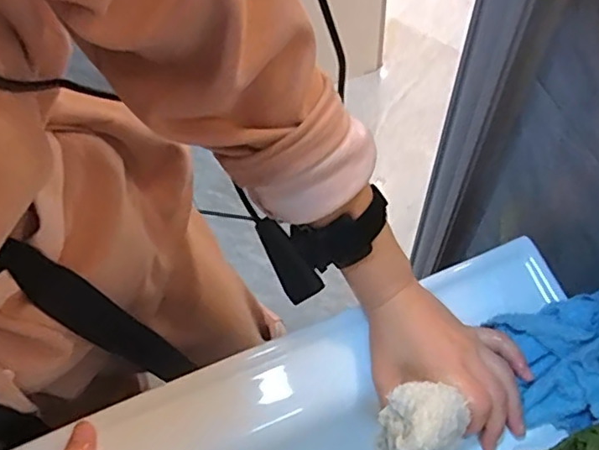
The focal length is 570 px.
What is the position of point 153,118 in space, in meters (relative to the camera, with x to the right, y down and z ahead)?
(-0.082, -0.060, 0.341)

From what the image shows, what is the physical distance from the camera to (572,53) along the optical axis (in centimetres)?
43.6

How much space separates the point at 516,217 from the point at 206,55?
0.40 m

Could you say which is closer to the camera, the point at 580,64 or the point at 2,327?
the point at 2,327

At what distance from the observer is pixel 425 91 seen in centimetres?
150.3

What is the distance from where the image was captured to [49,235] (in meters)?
0.38

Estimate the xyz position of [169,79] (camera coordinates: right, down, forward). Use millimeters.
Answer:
(-68, -77, 319)

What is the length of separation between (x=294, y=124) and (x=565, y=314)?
258 mm

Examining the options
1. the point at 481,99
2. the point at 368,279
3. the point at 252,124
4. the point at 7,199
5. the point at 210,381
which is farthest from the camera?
the point at 481,99

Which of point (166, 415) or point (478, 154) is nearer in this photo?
point (166, 415)

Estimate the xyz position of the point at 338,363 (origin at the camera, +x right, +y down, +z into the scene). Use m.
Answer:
(0.033, 0.115, 0.460)

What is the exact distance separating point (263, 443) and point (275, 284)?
99.8 cm

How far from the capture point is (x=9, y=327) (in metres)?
0.37

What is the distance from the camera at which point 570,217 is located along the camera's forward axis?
1.687 feet

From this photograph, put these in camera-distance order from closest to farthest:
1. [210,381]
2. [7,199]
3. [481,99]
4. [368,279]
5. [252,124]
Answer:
[7,199] → [252,124] → [368,279] → [210,381] → [481,99]

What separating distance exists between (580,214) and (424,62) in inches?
42.75

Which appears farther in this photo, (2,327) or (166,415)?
(166,415)

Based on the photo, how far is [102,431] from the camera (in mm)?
443

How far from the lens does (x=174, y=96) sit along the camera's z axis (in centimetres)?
32.5

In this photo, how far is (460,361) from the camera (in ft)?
1.31

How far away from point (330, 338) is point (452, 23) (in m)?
1.48

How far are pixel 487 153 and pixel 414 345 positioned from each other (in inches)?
10.98

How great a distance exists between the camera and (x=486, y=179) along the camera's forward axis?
0.62 metres
